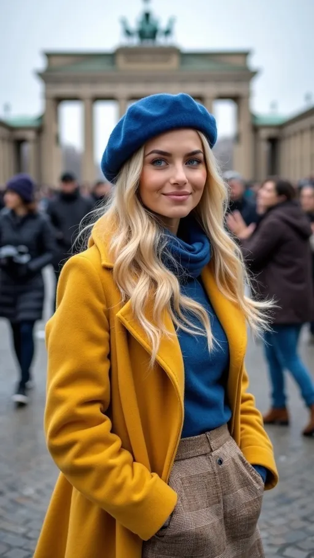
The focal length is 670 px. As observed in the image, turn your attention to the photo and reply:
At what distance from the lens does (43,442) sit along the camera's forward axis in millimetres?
5426

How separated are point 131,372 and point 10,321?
5014 mm

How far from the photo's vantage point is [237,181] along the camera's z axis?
8.87 metres

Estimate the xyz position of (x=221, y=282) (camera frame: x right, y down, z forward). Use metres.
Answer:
(0.21, 0.01, 2.23)

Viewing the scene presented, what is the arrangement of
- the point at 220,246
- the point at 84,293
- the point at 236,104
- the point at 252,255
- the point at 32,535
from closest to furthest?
the point at 84,293, the point at 220,246, the point at 32,535, the point at 252,255, the point at 236,104

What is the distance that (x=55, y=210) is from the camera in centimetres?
948

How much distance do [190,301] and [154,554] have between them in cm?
73

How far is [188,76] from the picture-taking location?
2147 inches

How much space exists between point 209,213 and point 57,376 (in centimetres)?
78

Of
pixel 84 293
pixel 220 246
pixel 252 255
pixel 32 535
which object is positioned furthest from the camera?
pixel 252 255

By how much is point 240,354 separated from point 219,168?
693mm

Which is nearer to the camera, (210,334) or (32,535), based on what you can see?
(210,334)

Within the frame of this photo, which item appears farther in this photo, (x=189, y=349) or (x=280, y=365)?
(x=280, y=365)

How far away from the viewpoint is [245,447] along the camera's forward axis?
2.22m

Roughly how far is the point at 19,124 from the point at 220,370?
6029 centimetres

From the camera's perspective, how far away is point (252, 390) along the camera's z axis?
269 inches

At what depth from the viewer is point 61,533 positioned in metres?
2.15

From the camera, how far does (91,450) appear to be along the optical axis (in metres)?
1.82

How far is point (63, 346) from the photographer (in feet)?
6.09

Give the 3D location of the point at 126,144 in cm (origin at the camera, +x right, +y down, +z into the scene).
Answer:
(-9, -40, 199)

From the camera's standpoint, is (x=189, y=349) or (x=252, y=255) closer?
(x=189, y=349)

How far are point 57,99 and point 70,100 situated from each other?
4.48 ft

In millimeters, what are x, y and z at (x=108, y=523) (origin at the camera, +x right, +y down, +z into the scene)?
(-141, 717, 1957)
